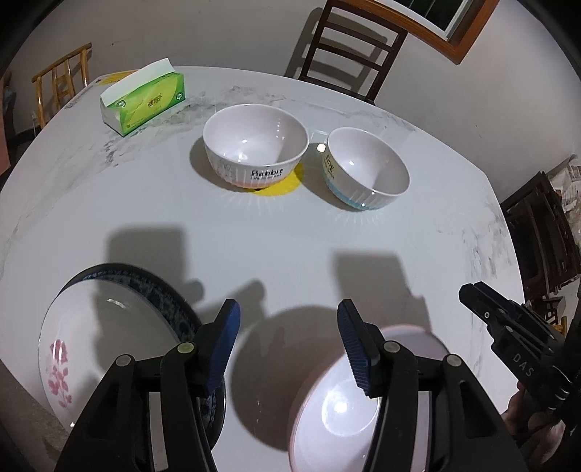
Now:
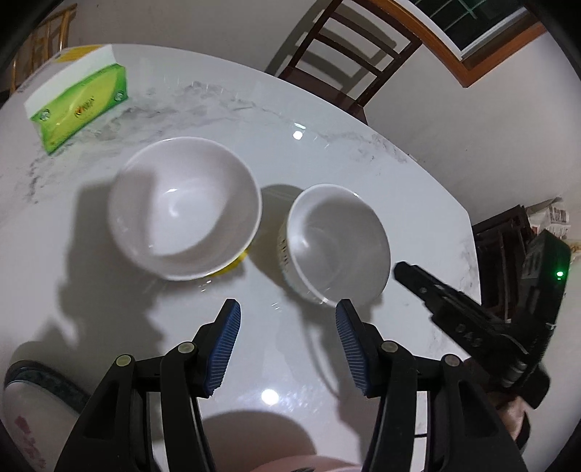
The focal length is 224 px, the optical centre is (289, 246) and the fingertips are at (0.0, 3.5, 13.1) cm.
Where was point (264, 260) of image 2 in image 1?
[315, 186]
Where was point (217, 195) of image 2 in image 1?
[275, 144]
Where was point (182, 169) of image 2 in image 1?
[248, 127]
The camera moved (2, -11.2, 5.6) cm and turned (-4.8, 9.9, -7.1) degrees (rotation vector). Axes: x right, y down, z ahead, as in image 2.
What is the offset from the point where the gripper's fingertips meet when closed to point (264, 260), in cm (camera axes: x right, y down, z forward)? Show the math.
In image 1: (315, 186)
Lens distortion: small
Without the rotation = (315, 186) rotated by (4.8, -9.9, 7.1) degrees = (285, 167)
Parallax in y = 167 - 260 = -93 px
Pixels from centre = 167 - 246 = -79 px
Depth = (focal length * move down - pixels from centre * move ahead) / parallax = (224 * (-11.2) - (-79) * 5.6) / (-93) = (-2508.8 - (-442.4)) / (-93) = -2066.4 / (-93) = 22.2 cm
Right of the camera = (x - centre x) * depth / focal length = (264 - 289) * 22.2 / 224 = -2.5 cm
Down from the camera = (y - centre y) * depth / focal length = (260 - 246) * 22.2 / 224 = 1.4 cm
From the fingertips = (right, down, depth) - fingertips = (-2.5, 1.4, 22.2) - (0.0, 3.5, 13.1) = (-2.5, -2.1, 9.1) cm
Is that point where the fingertips would close? no
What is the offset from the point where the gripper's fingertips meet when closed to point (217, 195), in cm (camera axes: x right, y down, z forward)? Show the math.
In image 1: (275, 144)
Lens distortion: too large to triangulate
Estimated depth ≈ 19.4 cm
Right of the camera ≈ -6.6 cm
Down from the camera ≈ -4.7 cm
From the fingertips = (right, down, depth) - fingertips = (-6.6, -4.7, 19.4) - (0.0, 3.5, 13.1) = (-6.6, -8.2, 6.3) cm
Is that point where the fingertips would close? no
